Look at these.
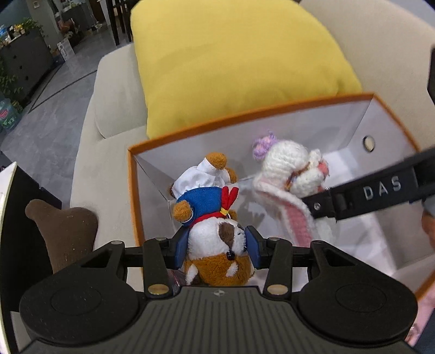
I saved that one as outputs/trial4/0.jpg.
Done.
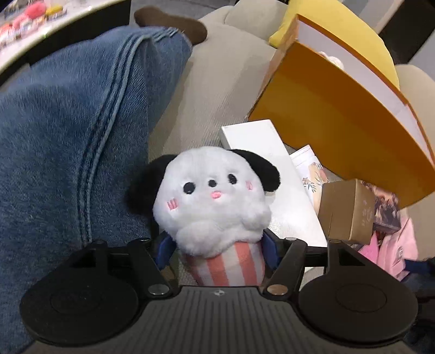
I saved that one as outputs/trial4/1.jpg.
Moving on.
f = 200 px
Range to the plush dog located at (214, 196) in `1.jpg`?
~4.1 inches.
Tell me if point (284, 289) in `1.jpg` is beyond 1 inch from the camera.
Yep.
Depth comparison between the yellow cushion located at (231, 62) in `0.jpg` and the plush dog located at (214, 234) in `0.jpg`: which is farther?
The yellow cushion.
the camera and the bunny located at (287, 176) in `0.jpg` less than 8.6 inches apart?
Yep.
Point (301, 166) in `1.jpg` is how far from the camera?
~7.3 inches.
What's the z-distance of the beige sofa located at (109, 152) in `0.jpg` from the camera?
~13.6 inches.
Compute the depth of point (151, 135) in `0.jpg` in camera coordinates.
~11.3 inches.
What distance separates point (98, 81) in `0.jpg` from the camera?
~14.1 inches.
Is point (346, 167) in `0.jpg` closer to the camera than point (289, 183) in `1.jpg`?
Nope.
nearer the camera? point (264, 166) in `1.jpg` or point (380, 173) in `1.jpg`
Point (264, 166) in `1.jpg`.
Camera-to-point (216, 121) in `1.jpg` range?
~7.3 inches.
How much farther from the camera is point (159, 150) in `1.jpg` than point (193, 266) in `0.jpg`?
1.7 inches.
